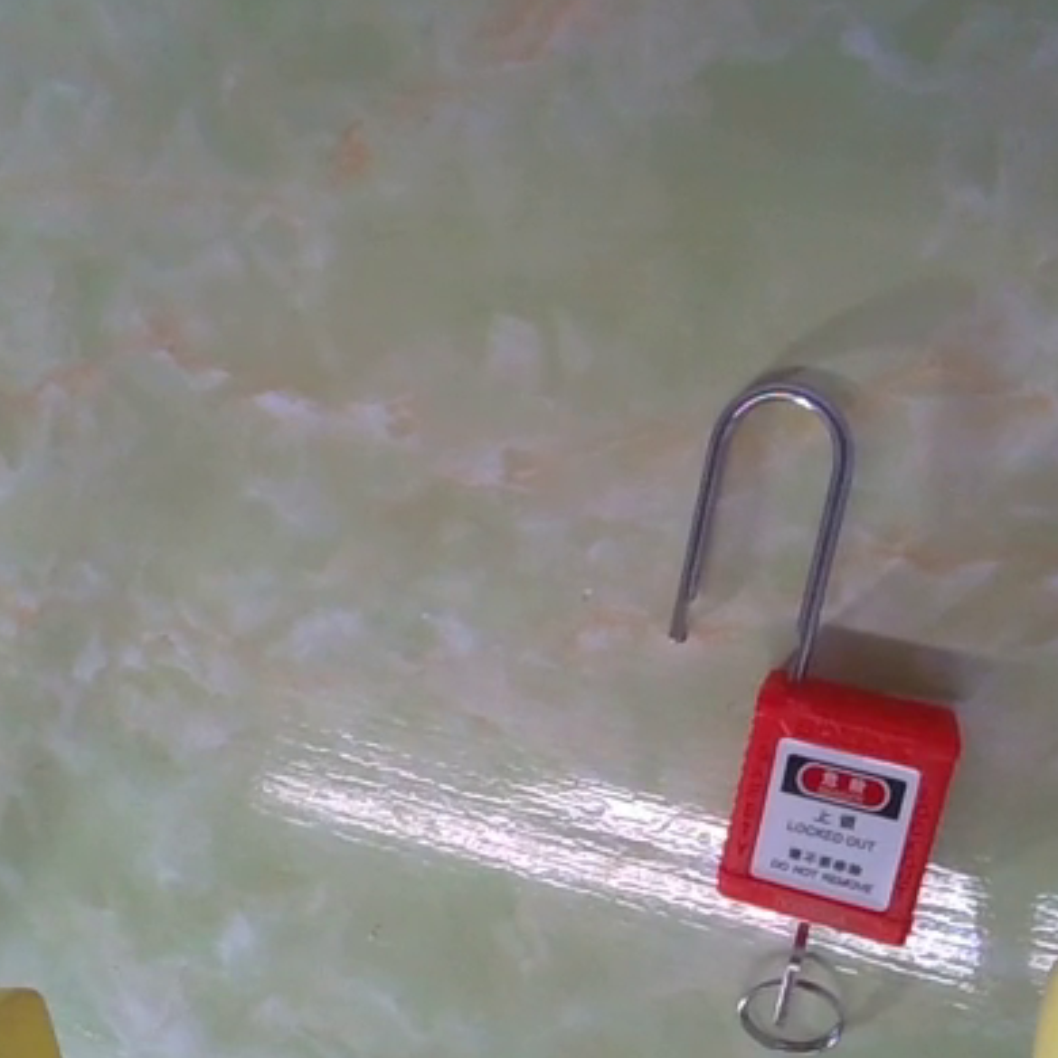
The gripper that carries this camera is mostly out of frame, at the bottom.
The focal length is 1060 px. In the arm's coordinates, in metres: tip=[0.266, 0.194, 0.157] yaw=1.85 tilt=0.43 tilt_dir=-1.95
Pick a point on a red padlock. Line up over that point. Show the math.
Red padlock: pixel (845, 785)
Spot straight below the gripper: (762, 677)
Error right in the image ~ 0.017 m
Error up in the image ~ -0.018 m
Image right, in the arm's axes = (cos(yaw), sin(yaw)) = (cos(1.85), sin(1.85)) = (-0.276, 0.961)
Image up, in the arm's axes = (-sin(yaw), cos(yaw)) = (-0.961, -0.276)
Move = error right * image right + error up * image up = 0.017 * (-0.276, 0.961) + (-0.018) * (-0.961, -0.276) = (0.013, 0.021) m
Goal = tip + move = (0.266, 0.194) + (0.013, 0.021) = (0.279, 0.215) m
Distance to move = sqrt(0.013**2 + 0.021**2) = 0.025 m
Lined up before moving (within 0.02 m)? 0.025 >= 0.02, so no
